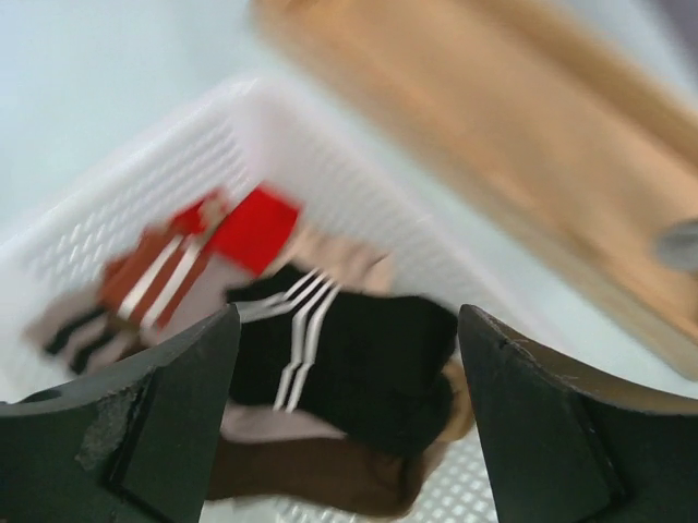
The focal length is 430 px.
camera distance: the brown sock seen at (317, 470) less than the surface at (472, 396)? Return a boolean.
False

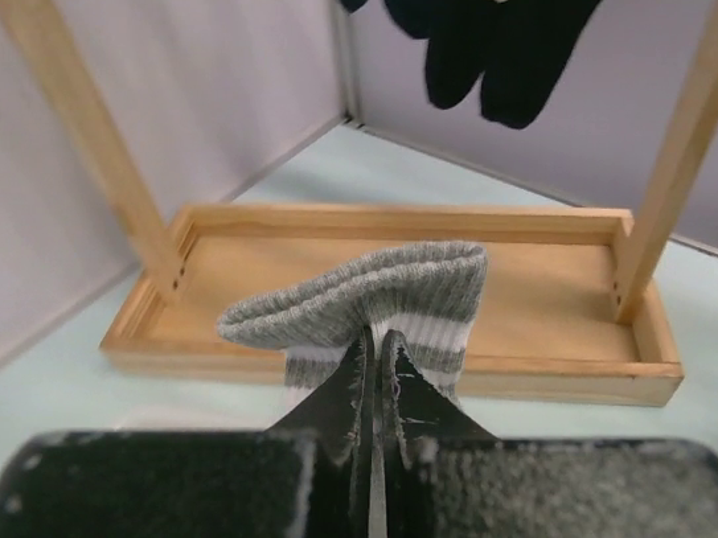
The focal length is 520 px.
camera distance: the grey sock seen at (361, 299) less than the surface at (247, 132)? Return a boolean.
True

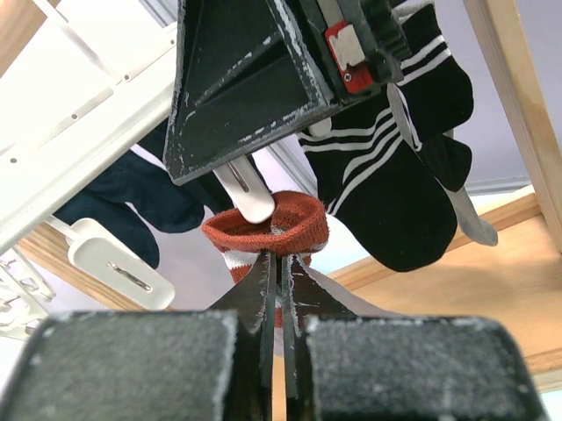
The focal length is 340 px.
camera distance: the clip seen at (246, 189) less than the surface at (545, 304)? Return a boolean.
True

